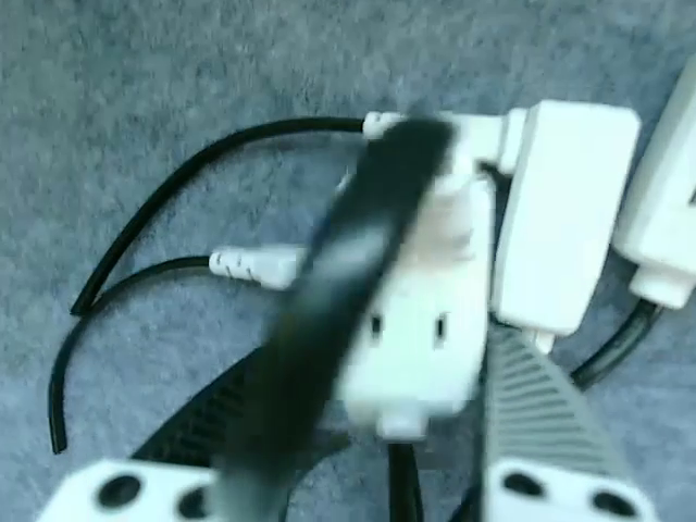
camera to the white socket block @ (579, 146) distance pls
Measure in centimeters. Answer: Depth: 9.8 cm.
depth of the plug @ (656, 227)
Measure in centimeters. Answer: Somewhere near 9.9 cm.
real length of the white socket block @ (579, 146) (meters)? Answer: I make the white socket block @ (579, 146) about 0.048 m.
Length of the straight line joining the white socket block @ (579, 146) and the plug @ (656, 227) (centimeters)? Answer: The distance is about 2.3 cm.
